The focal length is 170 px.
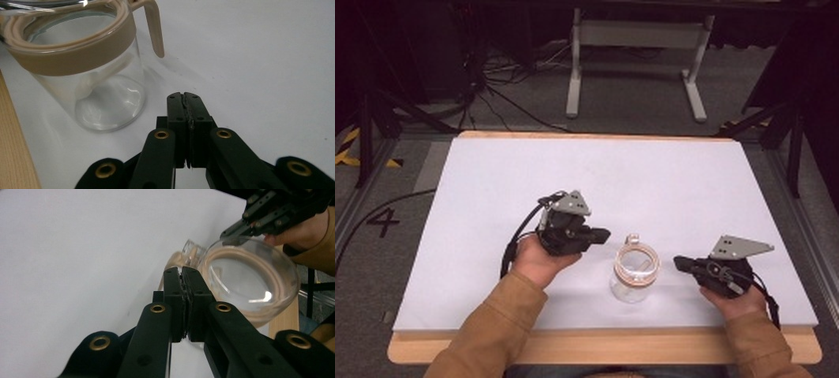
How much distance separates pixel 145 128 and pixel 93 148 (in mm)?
48

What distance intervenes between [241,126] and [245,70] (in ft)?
0.251

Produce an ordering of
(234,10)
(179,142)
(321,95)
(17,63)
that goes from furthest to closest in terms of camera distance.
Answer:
1. (234,10)
2. (17,63)
3. (321,95)
4. (179,142)

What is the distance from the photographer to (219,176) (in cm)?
6.4

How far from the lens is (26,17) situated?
112 millimetres

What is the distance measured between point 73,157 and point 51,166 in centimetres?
1.7

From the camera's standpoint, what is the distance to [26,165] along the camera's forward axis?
144 mm

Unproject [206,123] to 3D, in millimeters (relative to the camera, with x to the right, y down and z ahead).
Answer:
(17, 13, 75)

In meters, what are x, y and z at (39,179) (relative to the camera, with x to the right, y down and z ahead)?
(-0.102, 0.068, 0.136)

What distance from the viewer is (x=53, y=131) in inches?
6.30

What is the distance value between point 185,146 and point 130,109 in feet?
0.348

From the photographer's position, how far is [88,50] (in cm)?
9.2

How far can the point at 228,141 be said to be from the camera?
6.5 cm

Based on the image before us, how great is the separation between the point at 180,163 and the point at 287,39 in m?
0.255

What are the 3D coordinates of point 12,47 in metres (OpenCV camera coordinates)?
(-0.082, -0.025, 0.091)

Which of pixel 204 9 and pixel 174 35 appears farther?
pixel 204 9

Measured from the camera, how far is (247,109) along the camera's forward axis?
6.64 inches

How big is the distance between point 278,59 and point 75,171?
0.819 feet

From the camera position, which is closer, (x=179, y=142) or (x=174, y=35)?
(x=179, y=142)

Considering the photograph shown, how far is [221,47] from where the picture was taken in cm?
22.9

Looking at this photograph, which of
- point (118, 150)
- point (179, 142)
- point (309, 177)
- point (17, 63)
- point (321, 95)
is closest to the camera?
point (309, 177)

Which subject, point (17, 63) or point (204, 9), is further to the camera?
point (204, 9)

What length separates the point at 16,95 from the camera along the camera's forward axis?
0.619 ft
